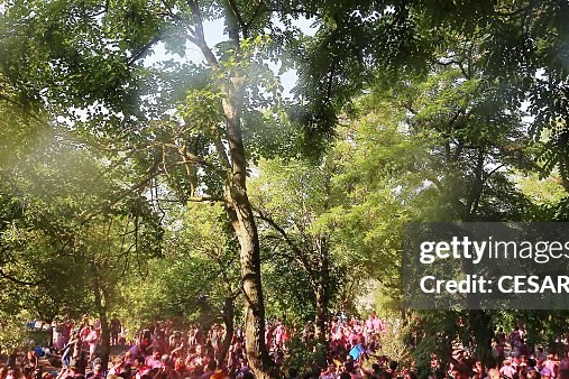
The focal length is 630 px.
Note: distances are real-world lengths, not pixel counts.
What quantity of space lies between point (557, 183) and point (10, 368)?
1512cm

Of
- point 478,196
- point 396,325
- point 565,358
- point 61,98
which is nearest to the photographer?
point 61,98

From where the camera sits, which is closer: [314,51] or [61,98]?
[314,51]

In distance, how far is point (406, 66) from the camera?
24.2ft

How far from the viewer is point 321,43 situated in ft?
22.9

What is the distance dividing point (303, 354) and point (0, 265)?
24.3ft

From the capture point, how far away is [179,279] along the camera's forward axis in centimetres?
2579

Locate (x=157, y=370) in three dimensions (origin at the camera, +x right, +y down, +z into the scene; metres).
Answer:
(-3.00, 4.26, 15.28)

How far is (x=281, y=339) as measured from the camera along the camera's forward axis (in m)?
25.9

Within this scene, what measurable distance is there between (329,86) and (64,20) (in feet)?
20.7

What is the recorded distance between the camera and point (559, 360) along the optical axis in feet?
63.7

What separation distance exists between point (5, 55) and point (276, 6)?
485 cm

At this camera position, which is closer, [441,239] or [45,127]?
[45,127]

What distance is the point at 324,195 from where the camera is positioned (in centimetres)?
2140

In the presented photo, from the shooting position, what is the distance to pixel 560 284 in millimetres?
14049

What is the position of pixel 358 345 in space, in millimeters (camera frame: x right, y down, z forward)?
(2618, 5448, 22505)

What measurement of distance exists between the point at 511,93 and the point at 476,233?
9227mm

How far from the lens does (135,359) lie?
22.3 m

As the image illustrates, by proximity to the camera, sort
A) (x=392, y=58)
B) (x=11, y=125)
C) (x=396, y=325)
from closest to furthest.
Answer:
(x=392, y=58)
(x=11, y=125)
(x=396, y=325)

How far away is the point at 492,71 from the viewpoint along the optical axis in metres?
6.99

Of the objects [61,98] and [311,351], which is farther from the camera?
[311,351]

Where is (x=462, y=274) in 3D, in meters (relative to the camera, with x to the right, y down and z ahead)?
(4.75, 2.21, 16.80)

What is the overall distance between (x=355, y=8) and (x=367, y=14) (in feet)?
0.98
